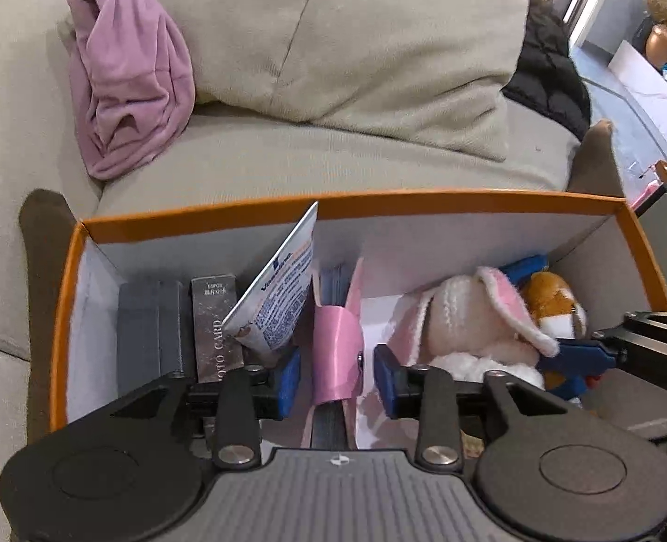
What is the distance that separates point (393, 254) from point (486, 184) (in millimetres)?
176

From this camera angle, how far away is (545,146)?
1.111ft

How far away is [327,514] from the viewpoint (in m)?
0.045

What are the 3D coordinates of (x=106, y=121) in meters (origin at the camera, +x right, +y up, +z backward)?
(-0.190, 0.124, -0.224)

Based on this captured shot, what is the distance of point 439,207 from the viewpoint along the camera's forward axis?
137 millimetres

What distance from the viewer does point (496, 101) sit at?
0.283 meters

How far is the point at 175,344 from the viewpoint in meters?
0.135

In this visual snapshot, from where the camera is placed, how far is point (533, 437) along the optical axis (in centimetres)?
5.7

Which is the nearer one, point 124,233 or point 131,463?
point 131,463

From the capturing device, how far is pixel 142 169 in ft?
0.891

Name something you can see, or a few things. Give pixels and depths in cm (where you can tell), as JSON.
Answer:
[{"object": "orange-edged box", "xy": [337, 202], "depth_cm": 12.5}, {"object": "beige sofa", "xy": [290, 160], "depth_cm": 27.4}, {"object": "pink case", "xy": [337, 346]}]

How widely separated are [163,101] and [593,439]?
0.327 meters

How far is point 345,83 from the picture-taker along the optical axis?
26.5cm

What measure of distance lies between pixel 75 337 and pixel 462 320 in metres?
0.185

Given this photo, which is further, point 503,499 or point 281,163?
point 281,163

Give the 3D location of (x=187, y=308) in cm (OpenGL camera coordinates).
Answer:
(-6.7, -1.7, -15.0)

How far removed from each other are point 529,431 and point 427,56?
29.7 cm

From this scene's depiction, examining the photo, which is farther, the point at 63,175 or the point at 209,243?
the point at 63,175
